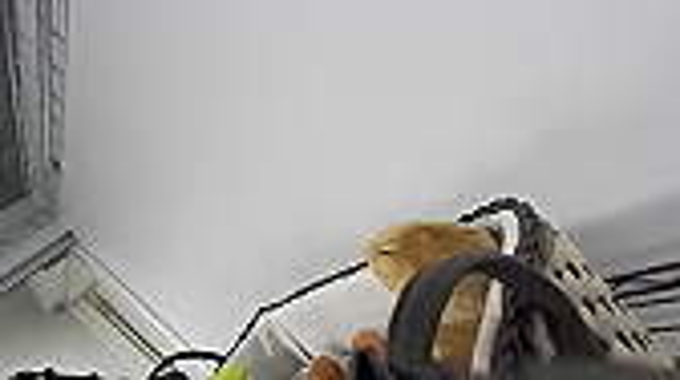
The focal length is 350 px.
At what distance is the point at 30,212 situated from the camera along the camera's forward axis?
3.830 feet

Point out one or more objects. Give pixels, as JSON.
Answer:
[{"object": "brown soft toy", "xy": [427, 248]}]
